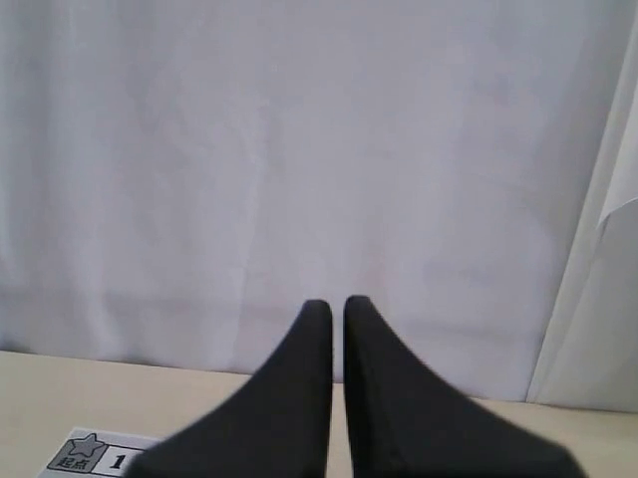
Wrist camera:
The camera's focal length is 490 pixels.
The camera is separated from the spot at (107, 138) by 71 cm.
In this image, the depth of the spot at (25, 134) is roughly 72 cm.
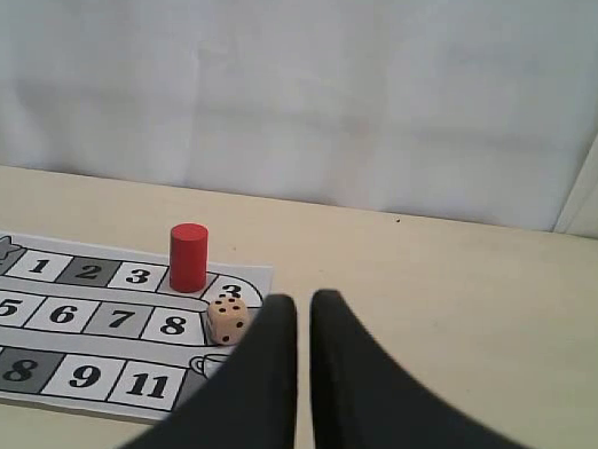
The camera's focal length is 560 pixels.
The camera is separated from the spot at (467, 70) by 63 cm.
In this image, the depth of the spot at (490, 125) is roughly 66 cm.
